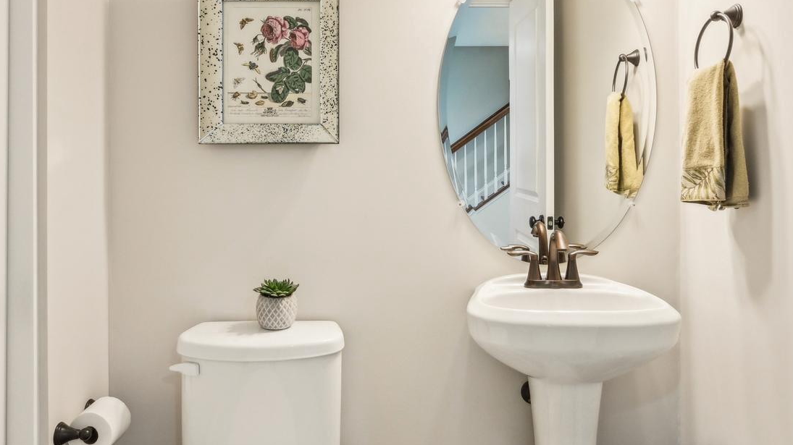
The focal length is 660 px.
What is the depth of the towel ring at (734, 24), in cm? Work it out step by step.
Opposite edges: (741, 5), (696, 68)
Physical span ≈ 17.7 cm
Apparent span = √((741 - 696)² + (68 - 5)²) = 77 px
Distance from the camera = focal length · physical span / apparent span = 660 · 17.7 / 77 = 151.7 cm
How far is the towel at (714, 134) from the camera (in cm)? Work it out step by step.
Opposite edges: (715, 64), (714, 208)
Physical span ≈ 32.8 cm
Apparent span = √((715 - 714)² + (208 - 64)²) = 144 px
Distance from the camera = focal length · physical span / apparent span = 660 · 32.8 / 144 = 150.3 cm
